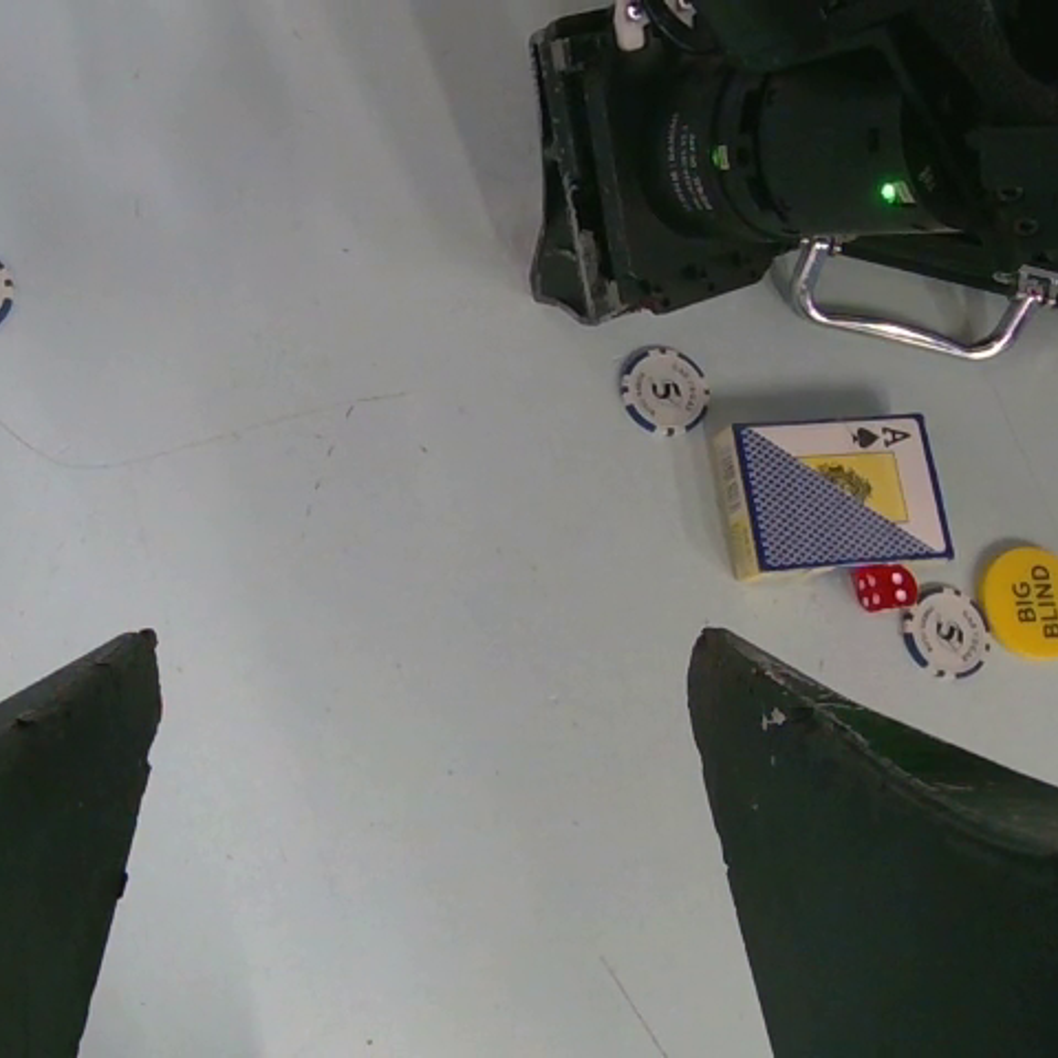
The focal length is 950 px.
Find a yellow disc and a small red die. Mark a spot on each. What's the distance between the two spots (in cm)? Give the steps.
Yellow disc: at (1037, 605), depth ≈ 41.7 cm
Small red die: at (880, 583), depth ≈ 40.6 cm
Difference in the image plane ≈ 7.6 cm
Depth difference = 41.7 − 40.6 = 1.1 cm
Distance = √(difference in the image plane² + depth difference²) = √(7.6² + 1.1²) = 7.7 cm
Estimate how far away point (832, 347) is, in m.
0.438
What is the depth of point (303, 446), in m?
0.391
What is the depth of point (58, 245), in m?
0.396
